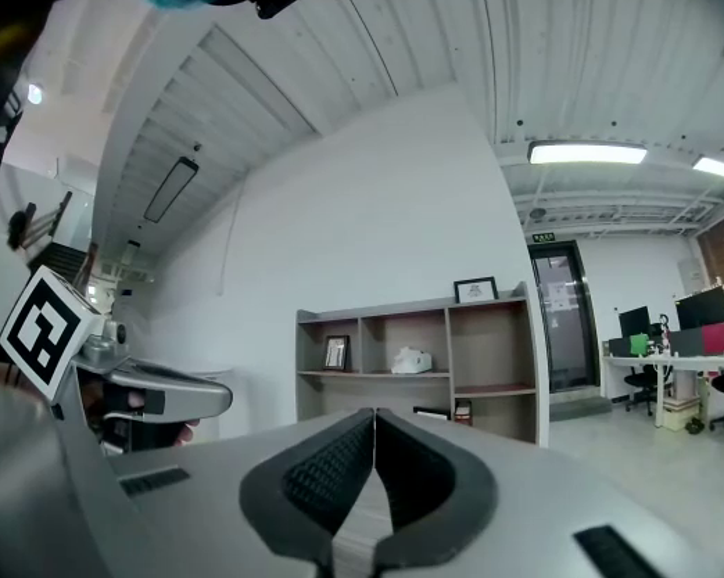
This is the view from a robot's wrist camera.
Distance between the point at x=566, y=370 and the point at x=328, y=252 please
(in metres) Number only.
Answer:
2.844
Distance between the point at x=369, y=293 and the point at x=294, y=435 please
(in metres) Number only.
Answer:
0.854
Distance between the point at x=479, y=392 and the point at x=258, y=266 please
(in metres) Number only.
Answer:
1.425
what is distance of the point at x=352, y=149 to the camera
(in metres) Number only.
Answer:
1.270
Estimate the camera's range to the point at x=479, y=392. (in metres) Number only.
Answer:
0.514
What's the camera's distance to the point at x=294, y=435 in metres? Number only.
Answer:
0.067
